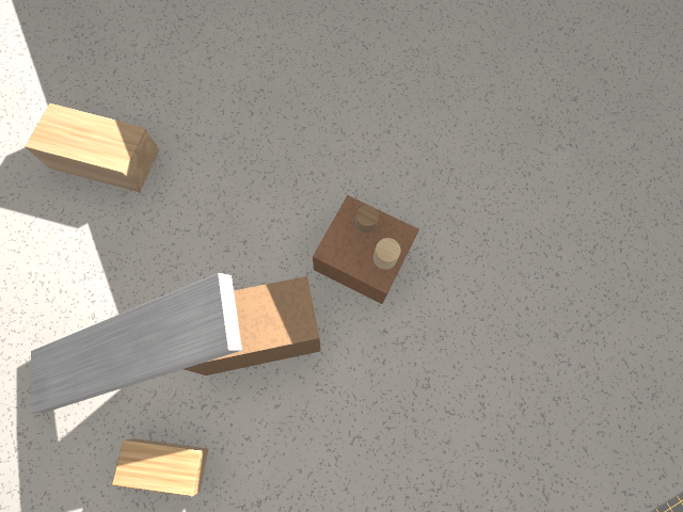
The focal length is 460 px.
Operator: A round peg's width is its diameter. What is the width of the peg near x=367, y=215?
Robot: Approximately 2.0 cm.
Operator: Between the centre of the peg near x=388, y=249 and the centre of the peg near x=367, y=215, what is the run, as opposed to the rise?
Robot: Approximately 3.7 cm.
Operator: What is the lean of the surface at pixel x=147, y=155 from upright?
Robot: Approximately 0°.
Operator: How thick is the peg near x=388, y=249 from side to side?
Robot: Approximately 2.1 cm.
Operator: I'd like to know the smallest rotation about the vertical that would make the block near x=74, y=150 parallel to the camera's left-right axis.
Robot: Approximately 15°.
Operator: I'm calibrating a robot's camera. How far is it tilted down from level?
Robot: Approximately 71°.
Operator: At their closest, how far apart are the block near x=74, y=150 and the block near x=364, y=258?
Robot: Approximately 19.1 cm.
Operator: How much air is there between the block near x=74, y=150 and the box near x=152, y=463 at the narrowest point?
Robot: Approximately 23.0 cm.
